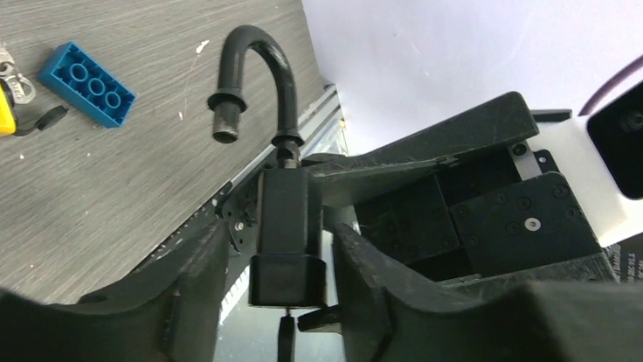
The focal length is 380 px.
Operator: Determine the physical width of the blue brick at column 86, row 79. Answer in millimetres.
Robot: Approximately 37 millimetres.
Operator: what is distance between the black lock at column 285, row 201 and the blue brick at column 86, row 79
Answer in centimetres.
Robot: Approximately 24 centimetres.
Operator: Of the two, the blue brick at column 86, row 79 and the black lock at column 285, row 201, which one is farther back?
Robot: The blue brick.
